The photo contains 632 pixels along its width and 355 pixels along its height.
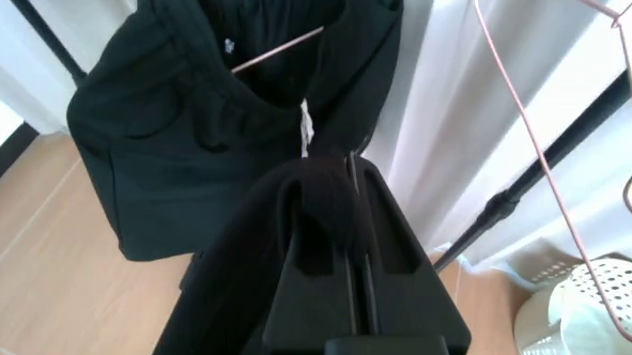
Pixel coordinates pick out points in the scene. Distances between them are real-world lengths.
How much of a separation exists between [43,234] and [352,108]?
4.774 ft

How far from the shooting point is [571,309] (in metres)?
1.165

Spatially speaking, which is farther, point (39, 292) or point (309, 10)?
point (39, 292)

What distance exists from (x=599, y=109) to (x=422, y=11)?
0.261 m

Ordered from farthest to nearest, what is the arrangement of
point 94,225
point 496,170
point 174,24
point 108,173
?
point 94,225 > point 496,170 > point 108,173 > point 174,24

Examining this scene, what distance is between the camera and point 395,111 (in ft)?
2.229

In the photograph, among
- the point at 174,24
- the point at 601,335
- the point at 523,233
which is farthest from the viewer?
the point at 601,335

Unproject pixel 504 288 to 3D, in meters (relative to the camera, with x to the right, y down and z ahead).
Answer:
(0.679, 0.398, 1.244)

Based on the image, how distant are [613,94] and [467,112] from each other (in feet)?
1.306

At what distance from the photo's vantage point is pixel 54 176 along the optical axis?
155.0cm

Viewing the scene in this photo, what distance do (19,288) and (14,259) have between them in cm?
12.8

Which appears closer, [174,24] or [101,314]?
[174,24]

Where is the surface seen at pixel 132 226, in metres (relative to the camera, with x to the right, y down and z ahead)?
(-0.271, 0.071, 0.515)

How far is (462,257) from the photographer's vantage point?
126.4cm

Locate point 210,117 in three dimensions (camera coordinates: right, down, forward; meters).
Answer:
(-0.119, -0.069, 0.397)

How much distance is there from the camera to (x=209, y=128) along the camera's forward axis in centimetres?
40.5

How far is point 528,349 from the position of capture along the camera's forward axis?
1.044 m

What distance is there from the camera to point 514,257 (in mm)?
1170

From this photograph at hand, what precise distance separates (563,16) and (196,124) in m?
0.471

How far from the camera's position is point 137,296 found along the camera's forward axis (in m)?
1.281

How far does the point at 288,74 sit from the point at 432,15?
8.40 inches

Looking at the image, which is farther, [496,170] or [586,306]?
[586,306]

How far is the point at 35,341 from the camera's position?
1.178 metres
